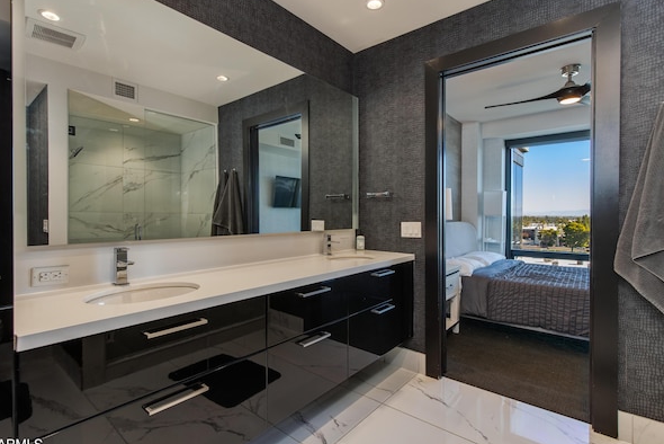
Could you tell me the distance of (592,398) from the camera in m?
1.87

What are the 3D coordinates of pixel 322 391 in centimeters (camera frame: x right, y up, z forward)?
(-5, -92, 179)

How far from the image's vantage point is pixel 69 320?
0.98m

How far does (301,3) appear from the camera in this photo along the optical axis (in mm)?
2211

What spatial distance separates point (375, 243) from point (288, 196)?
0.87 m

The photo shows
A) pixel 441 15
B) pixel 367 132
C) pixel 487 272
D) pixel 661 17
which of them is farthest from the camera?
pixel 487 272

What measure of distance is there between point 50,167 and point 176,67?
31.3 inches

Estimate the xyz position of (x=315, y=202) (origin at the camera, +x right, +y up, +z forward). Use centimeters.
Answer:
(-13, 15, 257)

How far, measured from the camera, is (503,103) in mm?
3923

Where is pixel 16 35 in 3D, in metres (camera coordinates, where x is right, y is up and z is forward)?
(-1.22, 0.72, 1.25)

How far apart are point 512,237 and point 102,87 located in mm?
4506

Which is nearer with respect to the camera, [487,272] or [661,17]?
[661,17]

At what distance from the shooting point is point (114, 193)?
152 cm

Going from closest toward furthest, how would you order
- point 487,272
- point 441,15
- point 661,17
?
point 661,17, point 441,15, point 487,272

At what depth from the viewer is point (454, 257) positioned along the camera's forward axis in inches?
151

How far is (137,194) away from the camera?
5.21ft

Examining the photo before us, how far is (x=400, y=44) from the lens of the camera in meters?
2.59

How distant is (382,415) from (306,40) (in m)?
2.58

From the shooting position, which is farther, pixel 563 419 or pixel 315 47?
pixel 315 47

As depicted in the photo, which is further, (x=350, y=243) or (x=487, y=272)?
(x=487, y=272)

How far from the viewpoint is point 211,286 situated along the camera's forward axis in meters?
1.44

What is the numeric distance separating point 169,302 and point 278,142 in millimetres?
1444

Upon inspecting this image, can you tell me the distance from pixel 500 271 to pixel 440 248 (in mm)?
1490
